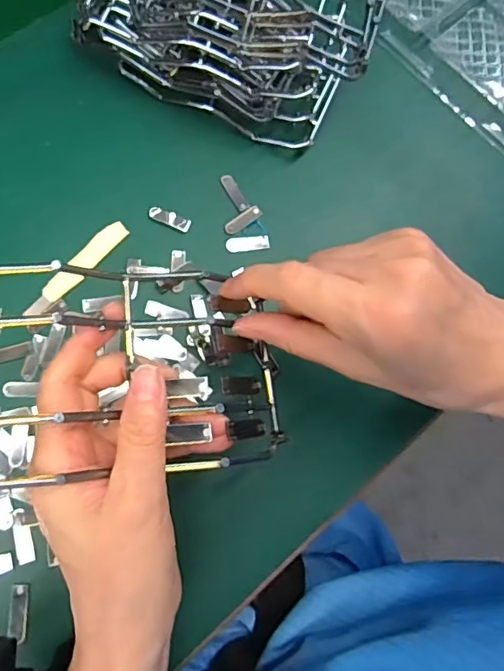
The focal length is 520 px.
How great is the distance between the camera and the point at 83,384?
0.758ft

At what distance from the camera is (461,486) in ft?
3.557

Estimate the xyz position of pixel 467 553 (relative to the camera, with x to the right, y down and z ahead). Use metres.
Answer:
(0.368, 0.380, 1.083)

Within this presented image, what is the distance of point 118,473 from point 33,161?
0.750ft

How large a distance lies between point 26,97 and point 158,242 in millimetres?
140

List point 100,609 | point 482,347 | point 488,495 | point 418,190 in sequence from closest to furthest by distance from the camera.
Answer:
point 100,609 → point 482,347 → point 418,190 → point 488,495

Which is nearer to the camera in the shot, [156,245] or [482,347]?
[482,347]

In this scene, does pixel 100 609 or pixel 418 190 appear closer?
pixel 100 609

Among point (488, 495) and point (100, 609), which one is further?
point (488, 495)

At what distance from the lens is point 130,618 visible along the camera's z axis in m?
0.203

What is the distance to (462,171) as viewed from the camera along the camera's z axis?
39.1 centimetres

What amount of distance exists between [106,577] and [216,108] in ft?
0.948

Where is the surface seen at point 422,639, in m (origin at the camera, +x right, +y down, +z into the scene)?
(0.068, 0.129, 0.260)

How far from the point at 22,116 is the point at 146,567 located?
292 millimetres

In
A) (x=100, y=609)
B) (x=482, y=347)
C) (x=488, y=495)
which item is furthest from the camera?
(x=488, y=495)

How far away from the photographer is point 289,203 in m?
0.360

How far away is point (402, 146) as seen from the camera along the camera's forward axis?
0.389m

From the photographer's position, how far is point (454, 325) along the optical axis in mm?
223

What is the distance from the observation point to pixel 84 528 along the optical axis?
200mm

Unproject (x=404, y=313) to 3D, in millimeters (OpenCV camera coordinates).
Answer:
(53, -11, 208)

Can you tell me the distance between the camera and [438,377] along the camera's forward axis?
0.231 m

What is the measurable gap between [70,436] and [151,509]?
4.3cm

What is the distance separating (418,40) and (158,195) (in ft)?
0.759
